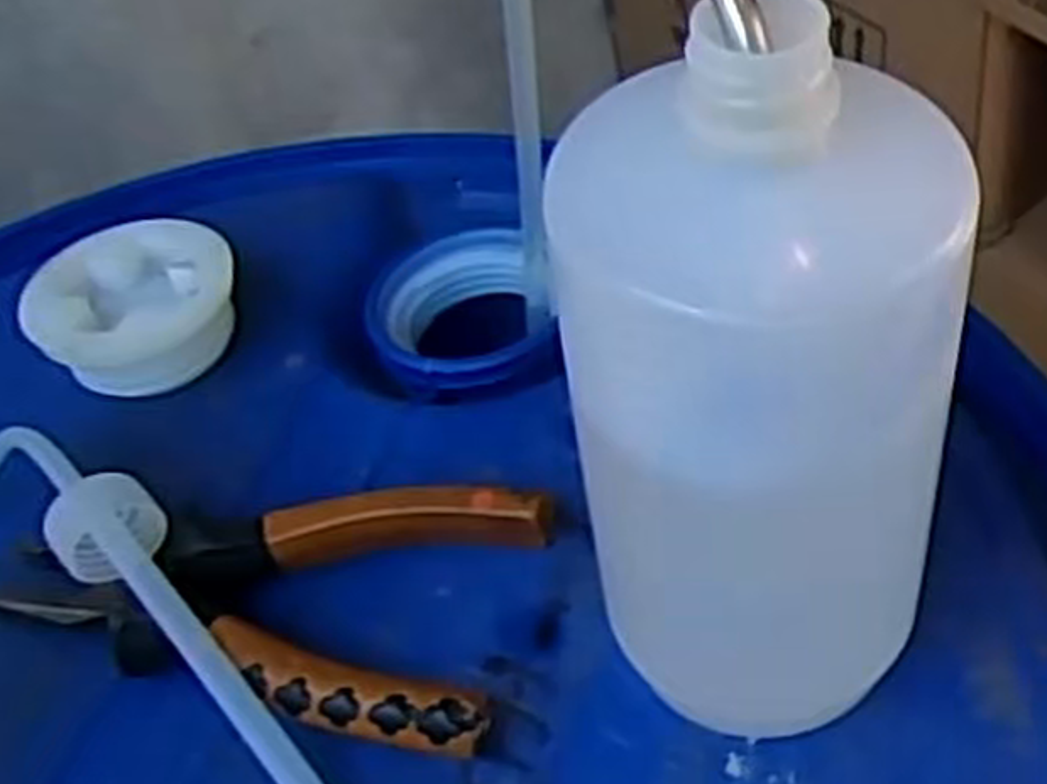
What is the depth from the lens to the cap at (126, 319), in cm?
49.2
